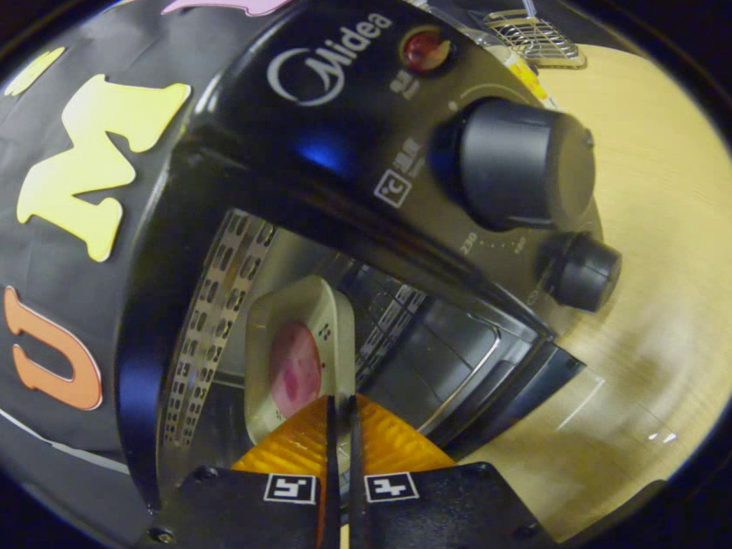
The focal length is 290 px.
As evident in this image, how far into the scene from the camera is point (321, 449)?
82 mm

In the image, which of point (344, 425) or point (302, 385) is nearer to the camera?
point (344, 425)

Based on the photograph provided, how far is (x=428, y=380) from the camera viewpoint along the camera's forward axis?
18.7 centimetres

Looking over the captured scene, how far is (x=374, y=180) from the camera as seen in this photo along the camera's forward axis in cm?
5.0

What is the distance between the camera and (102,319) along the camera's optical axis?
320mm

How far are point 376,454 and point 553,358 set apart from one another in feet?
0.373

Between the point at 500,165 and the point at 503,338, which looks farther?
the point at 503,338

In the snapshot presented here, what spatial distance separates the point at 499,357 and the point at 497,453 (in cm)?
7.4

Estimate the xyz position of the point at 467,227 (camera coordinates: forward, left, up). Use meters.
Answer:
(0.064, -0.024, 0.013)

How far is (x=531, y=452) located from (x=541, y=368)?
0.199 ft

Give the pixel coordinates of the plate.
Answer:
(300,352)

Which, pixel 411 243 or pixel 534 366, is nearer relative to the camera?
pixel 411 243

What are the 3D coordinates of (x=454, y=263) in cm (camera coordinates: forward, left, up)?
(7.0, -2.3, 0.3)

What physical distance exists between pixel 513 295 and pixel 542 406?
101 mm

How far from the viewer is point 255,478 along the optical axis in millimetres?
55

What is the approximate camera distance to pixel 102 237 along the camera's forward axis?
0.979ft

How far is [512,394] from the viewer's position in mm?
137

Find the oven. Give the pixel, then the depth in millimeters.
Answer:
[335, 168], 46 millimeters

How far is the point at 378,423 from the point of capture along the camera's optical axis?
4.10 inches
